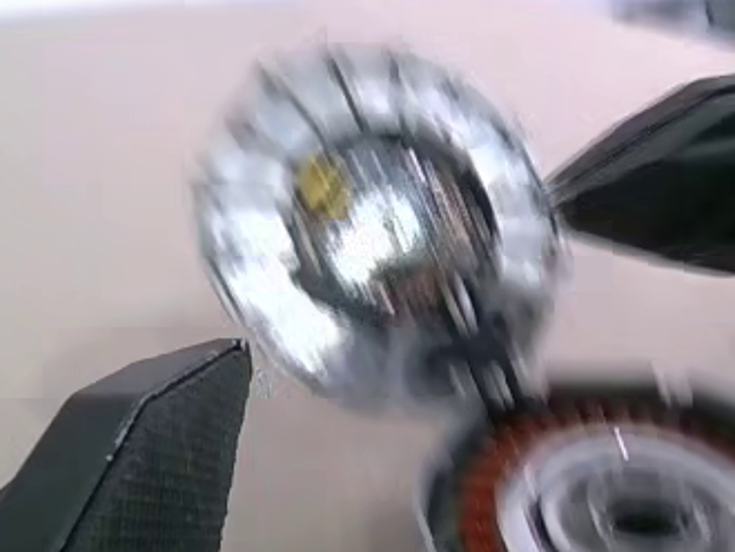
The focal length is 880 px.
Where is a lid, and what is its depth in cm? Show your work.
Location: (377, 230)
Opposite edges: (365, 48), (391, 404)
Size in pixels = sqrt((391 - 365)^2 + (404 - 48)^2) = 357 px
Physical size: about 8.6 cm
Distance = focal length * physical size / size in pixels = 880 * 8.6 / 357 = 21.2 cm
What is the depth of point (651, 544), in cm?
17.5
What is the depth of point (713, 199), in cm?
13.3
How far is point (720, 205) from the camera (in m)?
0.13
